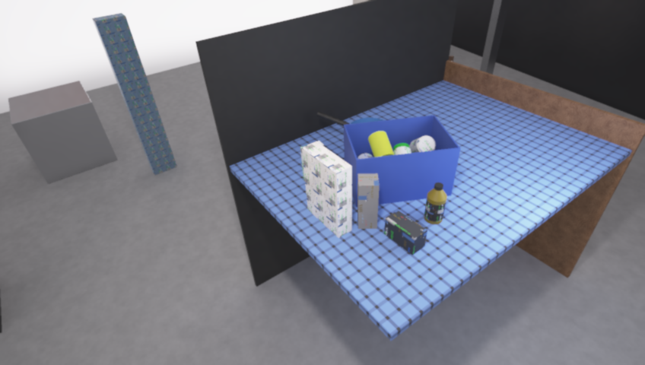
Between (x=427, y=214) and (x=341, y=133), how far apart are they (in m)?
0.721

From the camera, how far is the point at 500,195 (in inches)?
58.79

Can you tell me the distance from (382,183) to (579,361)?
1.375 metres

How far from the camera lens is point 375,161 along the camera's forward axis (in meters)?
1.361

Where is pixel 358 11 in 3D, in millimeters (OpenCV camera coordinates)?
(166, -785, 1763)

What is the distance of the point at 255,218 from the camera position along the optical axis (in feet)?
6.568

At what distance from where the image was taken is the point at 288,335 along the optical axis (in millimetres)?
2011

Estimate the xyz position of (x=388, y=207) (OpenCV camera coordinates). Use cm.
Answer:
(25.3, 9.5, 147.2)

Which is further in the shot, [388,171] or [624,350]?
[624,350]

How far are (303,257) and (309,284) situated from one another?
194 mm

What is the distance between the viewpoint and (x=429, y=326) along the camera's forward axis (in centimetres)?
201.3

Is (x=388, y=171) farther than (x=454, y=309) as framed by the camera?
No

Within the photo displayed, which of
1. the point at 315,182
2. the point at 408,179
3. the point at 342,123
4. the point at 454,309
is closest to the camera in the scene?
the point at 315,182

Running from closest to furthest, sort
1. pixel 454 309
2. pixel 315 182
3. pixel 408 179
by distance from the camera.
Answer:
pixel 315 182, pixel 408 179, pixel 454 309

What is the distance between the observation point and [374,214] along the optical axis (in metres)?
1.340

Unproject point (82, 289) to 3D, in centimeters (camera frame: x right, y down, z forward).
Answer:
(-145.2, 64.6, 232.0)

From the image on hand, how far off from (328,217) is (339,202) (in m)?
0.119

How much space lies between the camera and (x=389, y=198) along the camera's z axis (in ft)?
4.844

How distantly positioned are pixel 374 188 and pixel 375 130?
39.4 cm

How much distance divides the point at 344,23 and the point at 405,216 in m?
0.964

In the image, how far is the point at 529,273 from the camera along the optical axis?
7.388 ft

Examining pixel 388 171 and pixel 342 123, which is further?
pixel 342 123

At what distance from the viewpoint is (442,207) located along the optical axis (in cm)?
133.8
